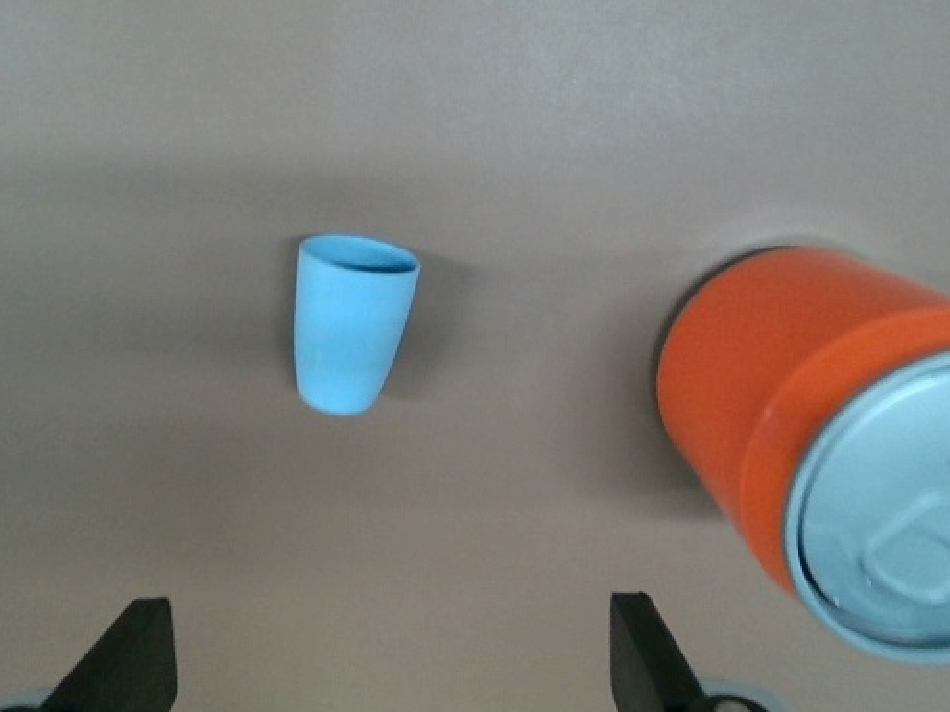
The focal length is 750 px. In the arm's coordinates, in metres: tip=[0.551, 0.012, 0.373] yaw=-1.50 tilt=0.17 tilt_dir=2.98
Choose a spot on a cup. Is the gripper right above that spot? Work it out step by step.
Cup: pixel (354, 281)
Spot straight below the gripper: (442, 275)
Error right in the image ≈ -0.052 m
Error up in the image ≈ 0.010 m
Image right, in the arm's axes = (cos(yaw), sin(yaw)) = (cos(-1.50), sin(-1.50)) = (0.071, -0.997)
Image up, in the arm's axes = (-sin(yaw), cos(yaw)) = (0.997, 0.071)
Move = error right × image right + error up × image up = -0.052 × (0.071, -0.997) + 0.010 × (0.997, 0.071) = (0.006, 0.053) m
Target = tip + move = (0.551, 0.012) + (0.006, 0.053) = (0.557, 0.065) m
Distance to move = √(0.006² + 0.053²) = 0.053 m
Lined up (within 0.02 m)? 0.053 ≥ 0.02, so no
